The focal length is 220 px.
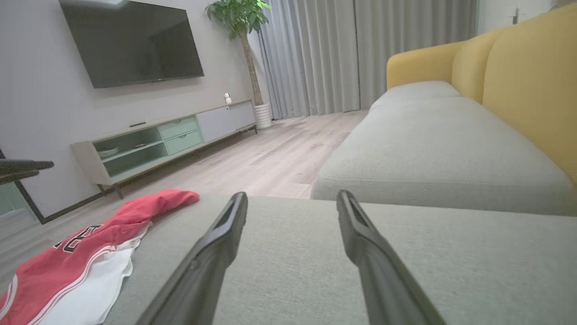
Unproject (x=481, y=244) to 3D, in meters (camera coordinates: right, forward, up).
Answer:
(0.225, 0.252, -0.076)

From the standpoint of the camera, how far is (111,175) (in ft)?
5.87

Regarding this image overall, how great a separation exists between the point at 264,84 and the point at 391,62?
2269 millimetres

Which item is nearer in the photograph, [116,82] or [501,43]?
[501,43]

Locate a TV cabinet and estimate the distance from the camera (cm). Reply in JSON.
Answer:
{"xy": [148, 144], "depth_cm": 199.6}

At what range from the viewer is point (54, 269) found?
0.35m

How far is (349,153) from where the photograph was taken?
692 mm

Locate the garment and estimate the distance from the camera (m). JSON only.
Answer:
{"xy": [76, 257], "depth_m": 0.347}

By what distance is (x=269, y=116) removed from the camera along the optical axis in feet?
12.01

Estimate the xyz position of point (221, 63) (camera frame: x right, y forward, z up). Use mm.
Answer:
(-968, 3159, 1671)

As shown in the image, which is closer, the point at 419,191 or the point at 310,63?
the point at 419,191

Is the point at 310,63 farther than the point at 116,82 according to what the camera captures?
Yes

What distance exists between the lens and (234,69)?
11.135 ft

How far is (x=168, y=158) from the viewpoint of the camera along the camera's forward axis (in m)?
2.14

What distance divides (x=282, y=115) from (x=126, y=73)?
2.67 m

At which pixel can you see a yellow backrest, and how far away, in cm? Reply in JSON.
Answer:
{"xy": [527, 81], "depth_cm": 67.5}

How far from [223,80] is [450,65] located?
9.137ft

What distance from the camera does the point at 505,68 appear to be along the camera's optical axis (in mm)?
871

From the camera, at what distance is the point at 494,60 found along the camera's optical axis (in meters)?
1.01

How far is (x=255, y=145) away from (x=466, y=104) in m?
2.05
